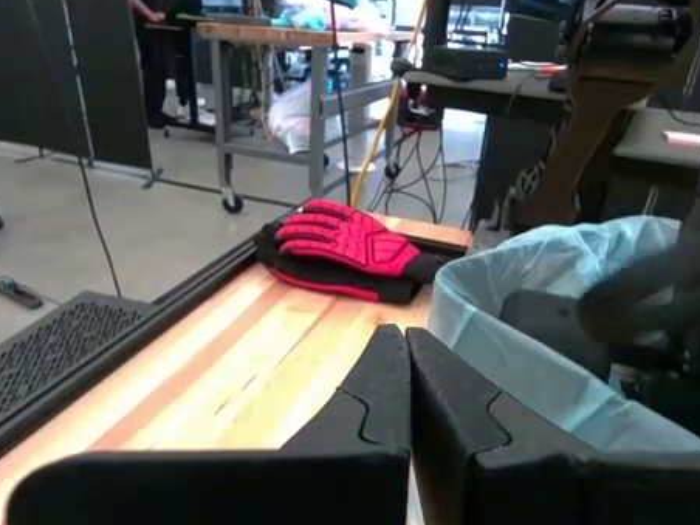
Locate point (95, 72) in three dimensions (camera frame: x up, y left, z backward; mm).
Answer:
(1179, 1576, -3141)

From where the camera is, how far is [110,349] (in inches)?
20.29

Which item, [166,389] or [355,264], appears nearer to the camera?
[166,389]

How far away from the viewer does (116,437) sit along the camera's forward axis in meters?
0.430

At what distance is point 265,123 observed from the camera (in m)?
2.872

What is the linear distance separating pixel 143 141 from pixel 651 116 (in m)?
3.047

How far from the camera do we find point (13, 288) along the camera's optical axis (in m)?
2.067

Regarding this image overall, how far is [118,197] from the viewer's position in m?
3.091

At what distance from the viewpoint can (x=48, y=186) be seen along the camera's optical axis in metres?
3.181

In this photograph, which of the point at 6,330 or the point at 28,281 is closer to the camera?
the point at 6,330

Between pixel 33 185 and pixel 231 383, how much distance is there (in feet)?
10.929

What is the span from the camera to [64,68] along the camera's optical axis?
3.162 m

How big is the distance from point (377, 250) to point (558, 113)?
0.501 m

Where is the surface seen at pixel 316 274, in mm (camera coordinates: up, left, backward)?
(-16, 43, -660)

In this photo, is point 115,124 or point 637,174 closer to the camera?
point 637,174

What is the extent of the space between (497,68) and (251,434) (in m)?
0.842

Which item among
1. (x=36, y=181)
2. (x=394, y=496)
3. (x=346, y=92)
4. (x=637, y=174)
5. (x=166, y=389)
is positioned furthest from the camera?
(x=36, y=181)

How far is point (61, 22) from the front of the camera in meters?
3.035

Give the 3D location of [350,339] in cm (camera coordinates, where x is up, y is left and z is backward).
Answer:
(-8.9, -0.1, -57.3)

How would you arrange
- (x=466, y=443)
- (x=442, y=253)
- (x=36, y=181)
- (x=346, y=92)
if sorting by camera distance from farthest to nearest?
(x=36, y=181) → (x=346, y=92) → (x=442, y=253) → (x=466, y=443)

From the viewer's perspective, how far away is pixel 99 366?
1.618 feet

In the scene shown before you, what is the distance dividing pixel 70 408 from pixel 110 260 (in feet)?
6.628

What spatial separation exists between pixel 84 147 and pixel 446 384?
12.780 ft
